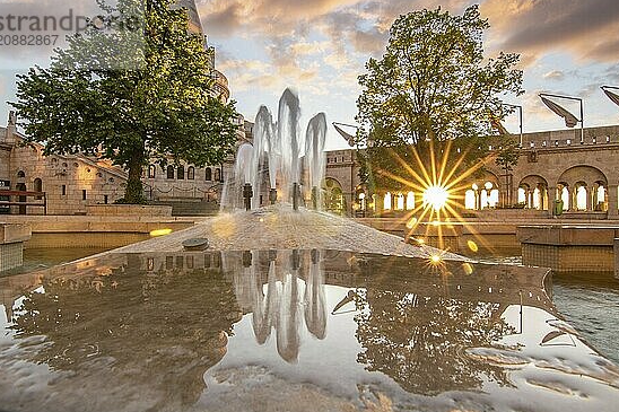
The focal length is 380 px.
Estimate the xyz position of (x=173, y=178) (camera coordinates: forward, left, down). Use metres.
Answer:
(37.15, 13.31, -2.64)

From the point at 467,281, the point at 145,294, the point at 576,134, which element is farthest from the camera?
the point at 576,134

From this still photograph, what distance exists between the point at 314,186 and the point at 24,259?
1560 cm

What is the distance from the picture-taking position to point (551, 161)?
99.9 feet

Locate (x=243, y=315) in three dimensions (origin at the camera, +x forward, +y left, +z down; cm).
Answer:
(246, 43, 72)

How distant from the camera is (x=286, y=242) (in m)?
6.80

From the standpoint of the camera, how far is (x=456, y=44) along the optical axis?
20.8 metres

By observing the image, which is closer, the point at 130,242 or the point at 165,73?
the point at 130,242

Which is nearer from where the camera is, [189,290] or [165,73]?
[189,290]

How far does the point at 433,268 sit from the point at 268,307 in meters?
2.47

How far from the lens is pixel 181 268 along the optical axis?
4.27 metres

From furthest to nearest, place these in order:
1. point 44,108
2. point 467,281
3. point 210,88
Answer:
1. point 210,88
2. point 44,108
3. point 467,281

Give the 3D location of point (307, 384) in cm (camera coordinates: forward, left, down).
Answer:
(150, 1, 71)

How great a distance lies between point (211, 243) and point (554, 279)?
6.28 metres

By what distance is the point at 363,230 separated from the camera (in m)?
8.24

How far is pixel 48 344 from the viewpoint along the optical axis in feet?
6.30

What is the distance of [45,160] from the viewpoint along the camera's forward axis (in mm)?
24923

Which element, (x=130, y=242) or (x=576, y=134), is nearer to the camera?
(x=130, y=242)

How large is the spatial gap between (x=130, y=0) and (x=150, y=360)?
1935 centimetres

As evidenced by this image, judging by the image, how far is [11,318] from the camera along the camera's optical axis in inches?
92.0

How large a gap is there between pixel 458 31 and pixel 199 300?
22138 millimetres

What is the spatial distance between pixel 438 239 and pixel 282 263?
25.5 feet

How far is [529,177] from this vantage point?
32.3m
